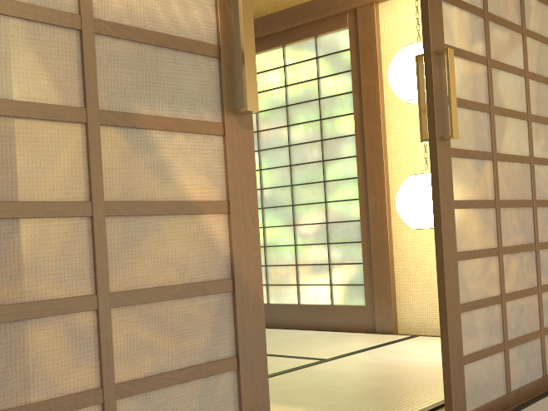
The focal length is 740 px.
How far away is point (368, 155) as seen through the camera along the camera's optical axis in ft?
16.7

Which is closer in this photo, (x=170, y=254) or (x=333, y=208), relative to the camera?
(x=170, y=254)

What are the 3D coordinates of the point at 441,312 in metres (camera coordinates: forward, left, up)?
(2.50, -0.56, -0.36)

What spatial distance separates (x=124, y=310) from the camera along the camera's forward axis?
4.77 feet

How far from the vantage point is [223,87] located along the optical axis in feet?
5.63

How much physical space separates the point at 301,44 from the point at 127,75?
13.6ft

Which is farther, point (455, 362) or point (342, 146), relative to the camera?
point (342, 146)

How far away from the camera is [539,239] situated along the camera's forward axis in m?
3.19

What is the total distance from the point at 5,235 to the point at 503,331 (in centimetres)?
212

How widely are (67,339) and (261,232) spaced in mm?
4448

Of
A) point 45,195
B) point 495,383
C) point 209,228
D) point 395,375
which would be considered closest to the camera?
point 45,195

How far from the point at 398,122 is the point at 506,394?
252 centimetres

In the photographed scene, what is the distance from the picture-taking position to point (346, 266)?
5.28 meters

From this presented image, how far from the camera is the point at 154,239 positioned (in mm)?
1529

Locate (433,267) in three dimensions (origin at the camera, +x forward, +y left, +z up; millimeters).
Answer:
(4841, -1026, -403)

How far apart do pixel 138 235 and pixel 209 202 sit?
8.6 inches

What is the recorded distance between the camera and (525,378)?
2983 millimetres

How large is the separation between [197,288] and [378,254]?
3.54m

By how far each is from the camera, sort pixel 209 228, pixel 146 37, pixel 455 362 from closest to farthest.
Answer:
1. pixel 146 37
2. pixel 209 228
3. pixel 455 362

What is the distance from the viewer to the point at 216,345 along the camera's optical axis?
5.41 ft

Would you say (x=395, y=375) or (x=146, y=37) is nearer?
(x=146, y=37)

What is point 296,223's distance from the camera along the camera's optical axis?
5562 millimetres

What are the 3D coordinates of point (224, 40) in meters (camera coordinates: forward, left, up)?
(1.73, 0.12, 0.38)
